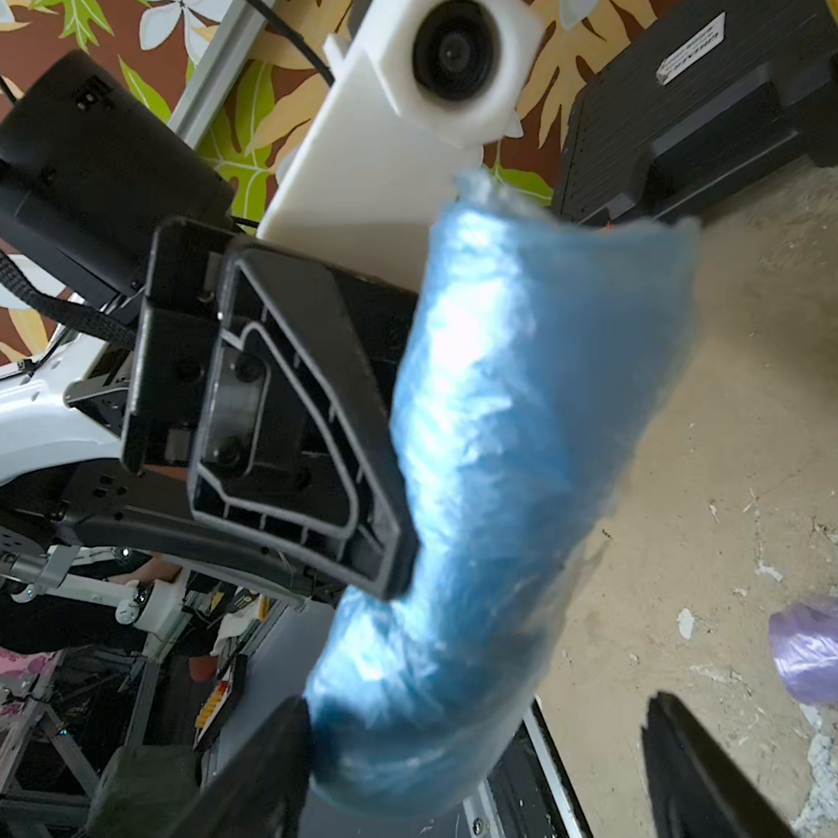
how to center the jaws on the blue roll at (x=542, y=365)? left or right, up or down, how much
1 centimetre right, 6 centimetres up
So how far away from us is the blue roll in this picture?
7 centimetres
